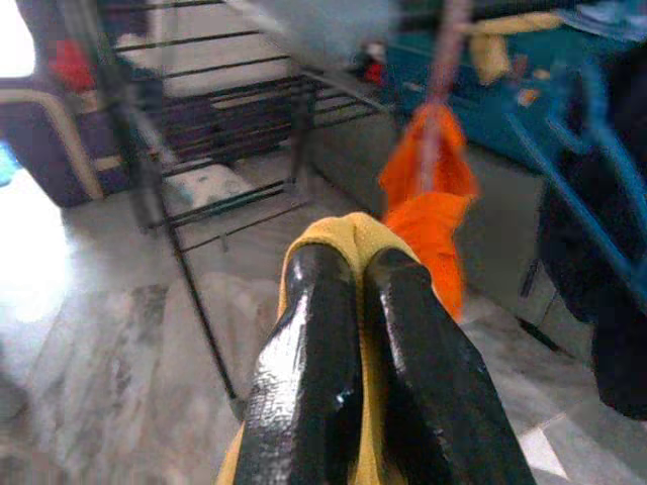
the surface at column 172, row 432 vs the surface at column 346, row 300, which is further away the surface at column 172, row 432
What depth does the camera see the surface at column 169, row 413 at in inches? 34.3 in
Estimate the true distance between the surface at column 172, row 432 and the surface at column 467, row 366. (in inches) 36.7 in
